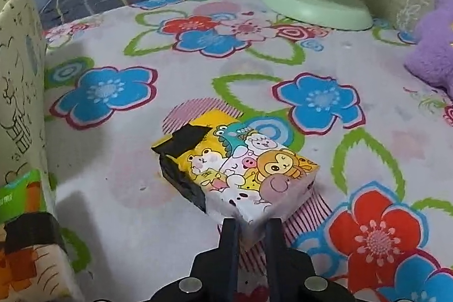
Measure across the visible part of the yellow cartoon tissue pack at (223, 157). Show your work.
Physical size: about 7.2 cm
Opposite edges: (185, 124), (290, 214)
Size in the image = sqrt((290 - 185)^2 + (214 - 124)^2) = 138 px
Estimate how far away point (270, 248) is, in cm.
10.1
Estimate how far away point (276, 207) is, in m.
0.122
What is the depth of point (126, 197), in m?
0.151
